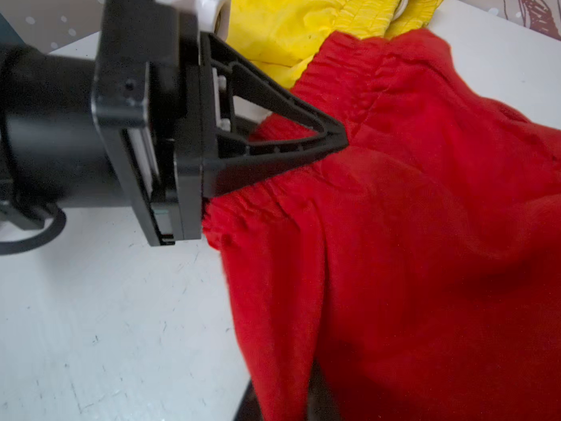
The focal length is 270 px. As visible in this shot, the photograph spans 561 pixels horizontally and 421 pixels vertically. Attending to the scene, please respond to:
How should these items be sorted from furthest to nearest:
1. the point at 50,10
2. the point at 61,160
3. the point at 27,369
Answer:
the point at 50,10 → the point at 27,369 → the point at 61,160

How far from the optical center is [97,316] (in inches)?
6.65

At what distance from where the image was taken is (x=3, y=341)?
166 mm

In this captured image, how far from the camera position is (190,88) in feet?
0.342

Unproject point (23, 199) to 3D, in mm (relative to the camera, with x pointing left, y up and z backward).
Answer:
(92, 4, -98)

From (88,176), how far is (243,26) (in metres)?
0.228

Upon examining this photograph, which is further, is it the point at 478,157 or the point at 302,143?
the point at 478,157

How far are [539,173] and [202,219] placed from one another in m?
0.202

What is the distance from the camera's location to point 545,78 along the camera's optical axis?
246 mm

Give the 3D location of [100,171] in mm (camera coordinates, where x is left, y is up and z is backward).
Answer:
(64, 13, -97)

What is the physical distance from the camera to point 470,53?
0.271 m

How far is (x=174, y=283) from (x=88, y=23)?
0.411m

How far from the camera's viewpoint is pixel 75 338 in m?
0.163

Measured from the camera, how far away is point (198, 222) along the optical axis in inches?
4.76

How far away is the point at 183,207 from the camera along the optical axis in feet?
0.357

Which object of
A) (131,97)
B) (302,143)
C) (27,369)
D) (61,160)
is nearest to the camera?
(131,97)

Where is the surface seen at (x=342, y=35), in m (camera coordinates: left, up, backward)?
(-0.045, 0.118, -0.195)

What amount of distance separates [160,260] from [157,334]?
0.044m

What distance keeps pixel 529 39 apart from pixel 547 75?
56mm

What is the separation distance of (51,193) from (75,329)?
10.6 cm

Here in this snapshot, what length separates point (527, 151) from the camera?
0.558ft

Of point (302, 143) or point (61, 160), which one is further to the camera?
point (302, 143)
